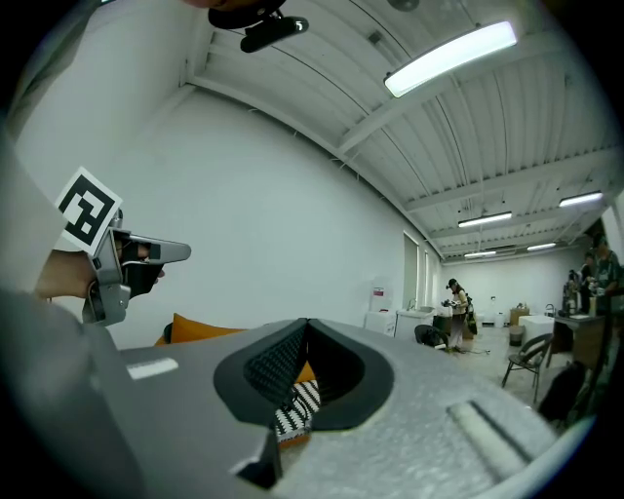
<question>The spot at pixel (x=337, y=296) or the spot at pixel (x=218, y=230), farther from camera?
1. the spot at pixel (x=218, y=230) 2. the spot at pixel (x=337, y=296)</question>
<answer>2. the spot at pixel (x=337, y=296)</answer>
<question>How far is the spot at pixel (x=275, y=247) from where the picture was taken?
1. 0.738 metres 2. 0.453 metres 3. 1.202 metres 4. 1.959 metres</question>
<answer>3. 1.202 metres</answer>
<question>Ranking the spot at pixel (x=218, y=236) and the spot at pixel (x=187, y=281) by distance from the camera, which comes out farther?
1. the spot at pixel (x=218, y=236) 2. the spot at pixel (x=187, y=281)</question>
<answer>1. the spot at pixel (x=218, y=236)</answer>
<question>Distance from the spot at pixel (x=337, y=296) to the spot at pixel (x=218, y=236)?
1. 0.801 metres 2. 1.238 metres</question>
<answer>2. 1.238 metres</answer>
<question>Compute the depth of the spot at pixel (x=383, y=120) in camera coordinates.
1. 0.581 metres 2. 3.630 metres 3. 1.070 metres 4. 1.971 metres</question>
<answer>3. 1.070 metres</answer>
